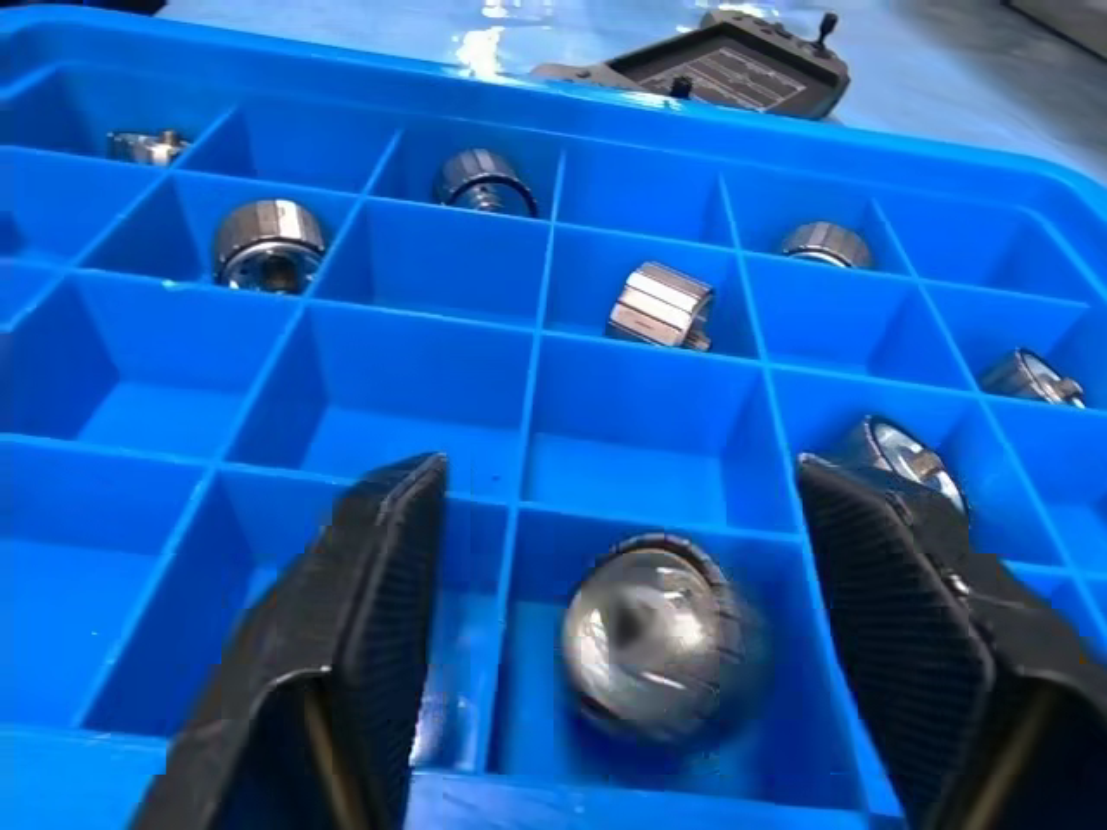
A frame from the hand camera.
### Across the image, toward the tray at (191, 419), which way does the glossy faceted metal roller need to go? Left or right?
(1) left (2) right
(1)

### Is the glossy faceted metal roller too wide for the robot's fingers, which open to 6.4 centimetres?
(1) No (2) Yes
(1)

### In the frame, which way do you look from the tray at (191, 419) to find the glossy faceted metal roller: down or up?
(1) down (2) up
(1)

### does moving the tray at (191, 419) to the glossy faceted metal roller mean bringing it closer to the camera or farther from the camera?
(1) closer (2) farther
(1)

